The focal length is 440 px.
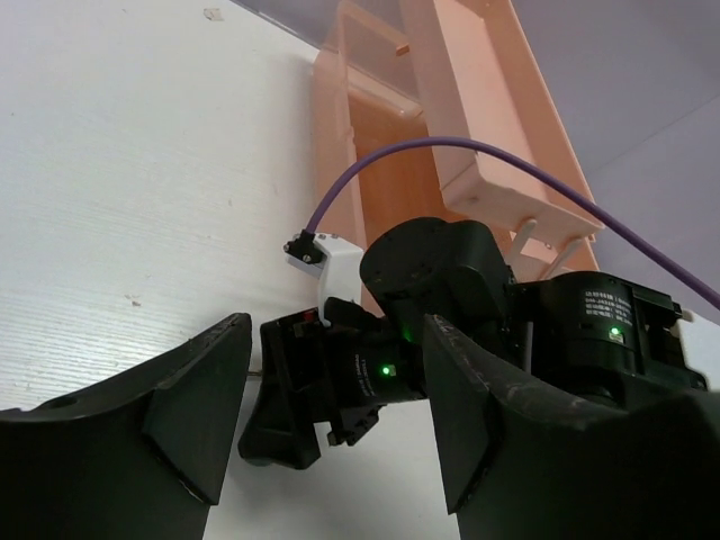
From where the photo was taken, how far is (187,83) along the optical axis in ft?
1.696

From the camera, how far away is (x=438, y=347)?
122mm

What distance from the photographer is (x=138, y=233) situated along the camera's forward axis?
16.02 inches

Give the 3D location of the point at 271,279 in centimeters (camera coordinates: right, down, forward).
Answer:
(-8.4, 0.6, 46.7)

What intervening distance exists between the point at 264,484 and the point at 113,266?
230 millimetres

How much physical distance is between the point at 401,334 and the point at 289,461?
0.422ft

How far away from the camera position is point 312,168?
57.3 centimetres

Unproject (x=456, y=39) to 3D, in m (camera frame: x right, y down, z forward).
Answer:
(0.121, -0.270, 0.505)

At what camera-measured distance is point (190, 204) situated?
0.450 m

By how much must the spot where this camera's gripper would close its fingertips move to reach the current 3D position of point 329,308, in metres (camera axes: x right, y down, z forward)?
(-0.009, 0.006, 0.143)

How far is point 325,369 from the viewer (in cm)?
29.5

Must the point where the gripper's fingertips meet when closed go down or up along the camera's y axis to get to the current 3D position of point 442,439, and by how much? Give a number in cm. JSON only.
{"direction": "down", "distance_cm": 2.7}

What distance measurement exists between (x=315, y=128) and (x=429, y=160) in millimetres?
214

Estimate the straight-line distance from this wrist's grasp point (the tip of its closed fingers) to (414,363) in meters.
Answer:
0.138

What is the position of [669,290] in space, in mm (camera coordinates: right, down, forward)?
(614, 32, 842)

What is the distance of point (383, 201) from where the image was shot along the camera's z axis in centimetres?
62.0

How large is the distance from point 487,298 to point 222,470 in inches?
5.89

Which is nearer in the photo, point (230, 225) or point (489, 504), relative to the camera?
point (489, 504)

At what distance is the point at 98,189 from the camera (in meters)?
0.403

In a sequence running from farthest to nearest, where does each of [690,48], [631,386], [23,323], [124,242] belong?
[690,48] > [124,242] > [23,323] > [631,386]

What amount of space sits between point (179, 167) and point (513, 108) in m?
0.385

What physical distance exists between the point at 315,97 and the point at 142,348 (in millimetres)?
428

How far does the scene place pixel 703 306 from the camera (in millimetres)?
790

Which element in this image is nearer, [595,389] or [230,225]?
[595,389]

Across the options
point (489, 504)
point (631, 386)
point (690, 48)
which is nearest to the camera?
point (489, 504)

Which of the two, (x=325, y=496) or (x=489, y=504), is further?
(x=325, y=496)

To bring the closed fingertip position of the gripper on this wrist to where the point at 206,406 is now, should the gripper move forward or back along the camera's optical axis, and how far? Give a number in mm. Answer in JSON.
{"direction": "back", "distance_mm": 43}
